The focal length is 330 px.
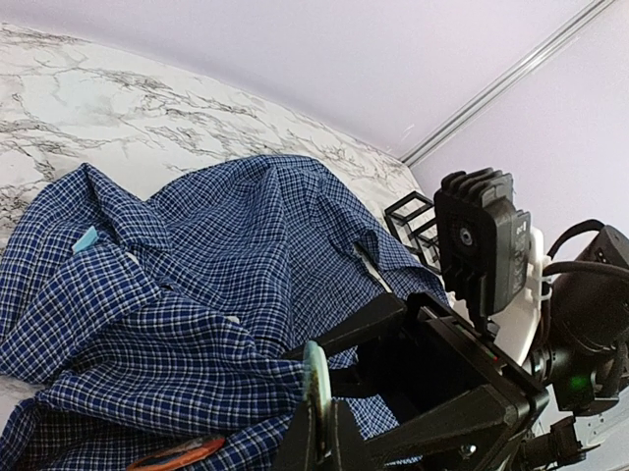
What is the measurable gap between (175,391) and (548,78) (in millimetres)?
967

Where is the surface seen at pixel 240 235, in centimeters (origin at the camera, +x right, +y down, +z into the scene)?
(-7.1, -0.6, 28.4)

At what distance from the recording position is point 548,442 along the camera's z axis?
0.426 metres

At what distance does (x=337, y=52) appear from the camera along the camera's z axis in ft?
1.728

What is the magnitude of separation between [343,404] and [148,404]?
9.9 centimetres

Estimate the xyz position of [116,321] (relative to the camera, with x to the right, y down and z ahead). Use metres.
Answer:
(-0.102, 0.040, 0.141)

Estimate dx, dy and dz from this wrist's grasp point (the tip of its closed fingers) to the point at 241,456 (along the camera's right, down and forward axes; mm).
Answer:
(-36, 40, 28)

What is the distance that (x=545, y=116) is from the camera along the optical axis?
2.160ft

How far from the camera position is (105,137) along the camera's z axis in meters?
0.262

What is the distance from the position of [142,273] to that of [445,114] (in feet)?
2.757

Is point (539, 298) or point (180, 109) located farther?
point (180, 109)

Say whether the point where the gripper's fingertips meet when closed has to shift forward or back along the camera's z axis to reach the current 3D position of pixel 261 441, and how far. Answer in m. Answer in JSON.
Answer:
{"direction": "forward", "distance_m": 0.033}

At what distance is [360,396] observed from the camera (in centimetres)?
17.4

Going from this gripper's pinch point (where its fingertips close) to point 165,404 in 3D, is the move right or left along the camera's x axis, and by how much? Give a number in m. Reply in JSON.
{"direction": "left", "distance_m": 0.072}

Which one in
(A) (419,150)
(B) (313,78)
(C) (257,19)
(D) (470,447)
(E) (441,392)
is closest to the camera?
(D) (470,447)

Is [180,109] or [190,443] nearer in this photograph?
[190,443]

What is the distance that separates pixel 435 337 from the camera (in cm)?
14.9

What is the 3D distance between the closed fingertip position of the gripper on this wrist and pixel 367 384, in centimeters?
8.5

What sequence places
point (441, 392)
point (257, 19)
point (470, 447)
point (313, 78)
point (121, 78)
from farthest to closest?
point (313, 78) → point (257, 19) → point (121, 78) → point (441, 392) → point (470, 447)

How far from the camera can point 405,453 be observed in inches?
4.14

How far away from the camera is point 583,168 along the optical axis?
594mm

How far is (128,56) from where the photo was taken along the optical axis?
34.3 centimetres

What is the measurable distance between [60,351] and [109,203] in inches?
4.33

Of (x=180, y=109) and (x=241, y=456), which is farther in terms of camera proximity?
(x=180, y=109)

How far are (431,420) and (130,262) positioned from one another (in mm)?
162

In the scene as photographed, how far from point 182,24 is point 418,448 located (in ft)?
1.733

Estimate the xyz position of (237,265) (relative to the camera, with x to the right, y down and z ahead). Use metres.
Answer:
(-0.061, 0.017, 0.236)
